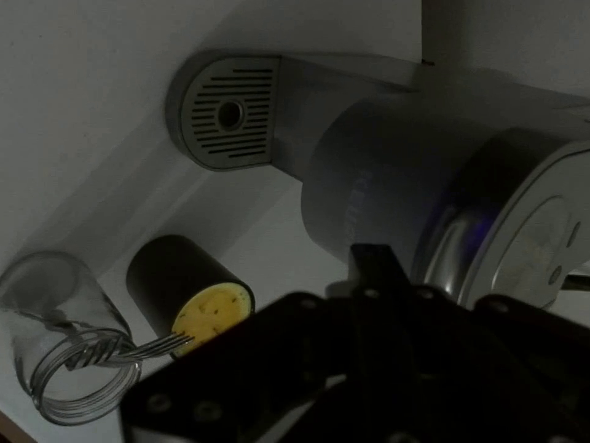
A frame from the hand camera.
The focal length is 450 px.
Query: Tell which is farther away: point x=381, y=195 or point x=3, y=388.
A: point x=381, y=195
B: point x=3, y=388
Result: B: point x=3, y=388
Query: How far is point x=337, y=89 from where the picture was taken?
A: 702 mm
B: 986 mm
C: 356 mm
D: 500 mm
Result: C: 356 mm
Query: Does the camera see point x=369, y=234 from a shorter distance than point x=115, y=69?
A: Yes
B: No
Result: A: Yes
Query: Find out if point x=373, y=73 is farther than 220 mm from the camera
A: Yes
B: No
Result: A: Yes
Query: Camera distance of point x=5, y=115?
A: 227 mm
B: 111 mm
C: 324 mm
D: 159 mm
Result: C: 324 mm
Query: Distance from point x=5, y=115 to point x=369, y=234?
A: 273 mm
B: 526 mm
C: 1944 mm
D: 1011 mm
Result: A: 273 mm
